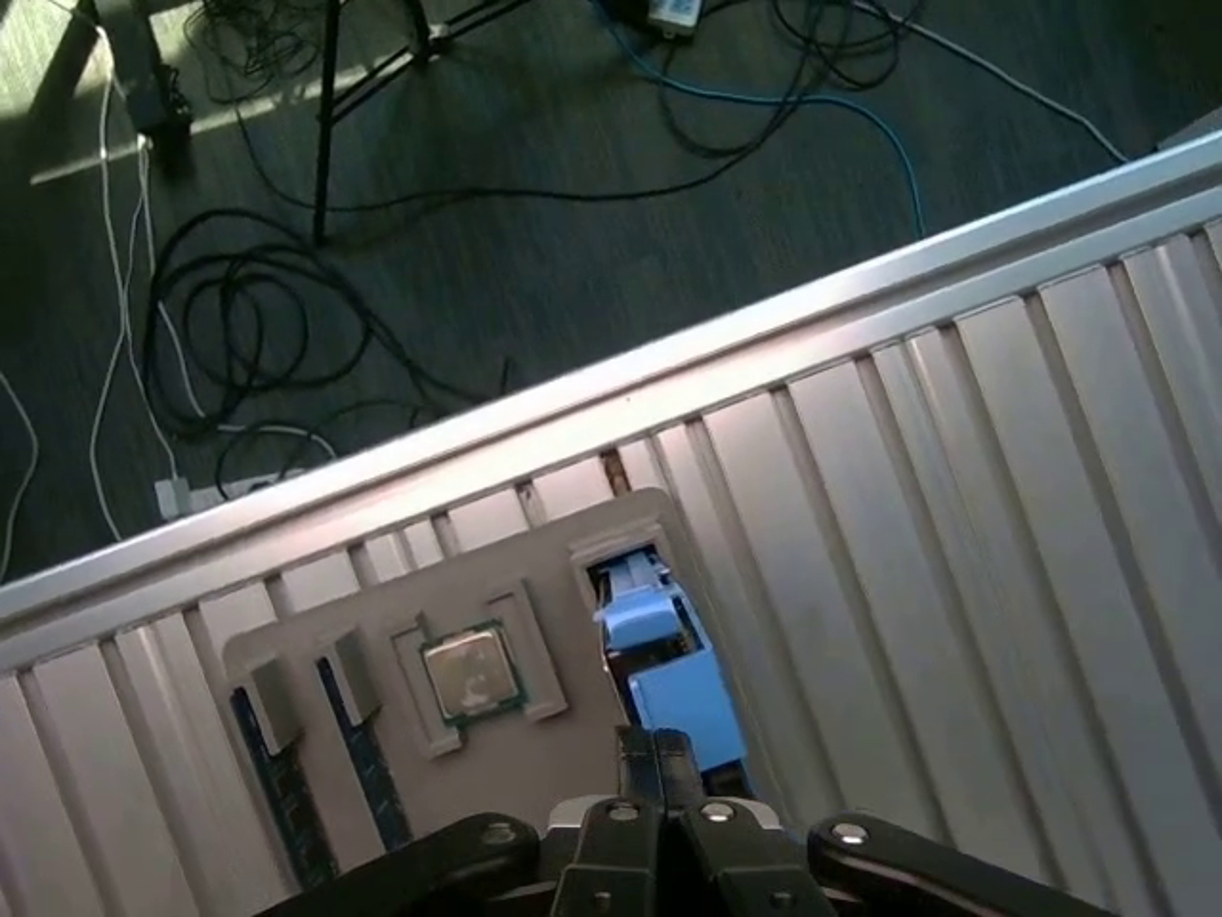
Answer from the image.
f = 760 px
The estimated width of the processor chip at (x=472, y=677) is 34 mm.
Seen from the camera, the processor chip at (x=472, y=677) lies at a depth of 313 mm.
